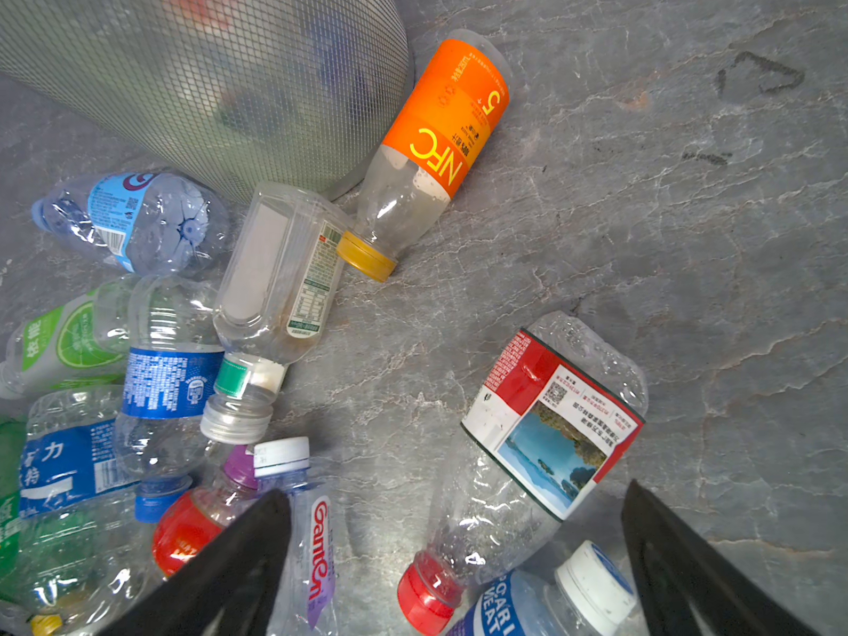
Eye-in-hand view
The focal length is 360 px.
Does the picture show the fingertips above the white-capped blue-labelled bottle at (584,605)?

Yes.

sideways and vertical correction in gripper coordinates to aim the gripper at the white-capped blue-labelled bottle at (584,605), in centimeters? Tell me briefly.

Move 6.0 centimeters to the right and 10.1 centimeters down.

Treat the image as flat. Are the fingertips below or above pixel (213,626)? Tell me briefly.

In the image, the fingertips are above pixel (213,626).

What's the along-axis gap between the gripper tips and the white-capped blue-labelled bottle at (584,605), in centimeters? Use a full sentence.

To be level with the white-capped blue-labelled bottle at (584,605), the gripper must still advance 2.6 centimeters.

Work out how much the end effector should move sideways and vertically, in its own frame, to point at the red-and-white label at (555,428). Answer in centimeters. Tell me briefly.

You'd move 5.3 centimeters to the right and 5.0 centimeters down.

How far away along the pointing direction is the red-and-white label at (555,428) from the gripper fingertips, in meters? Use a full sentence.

The approach depth from the fingertips to the red-and-white label at (555,428) is about 0.077 meters.

